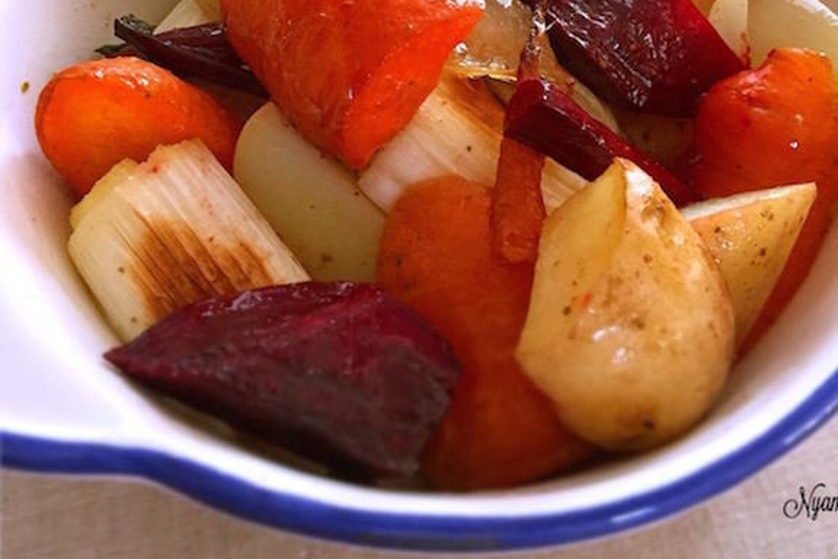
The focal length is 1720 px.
<question>How long would a straight line from the orange carrot piece @ (x=477, y=337) to the browned potato piece @ (x=627, y=315) be? No need to be exact.</question>
<answer>27 millimetres.</answer>
<question>Could you estimate how far the charred leek segment @ (x=170, y=239) is from the camera? No need to be exact.</question>
<answer>304 millimetres.</answer>
<question>Looking at this photo, what's the depth of the browned potato piece @ (x=627, y=315)? No need to be exact.</question>
<answer>276 millimetres.</answer>
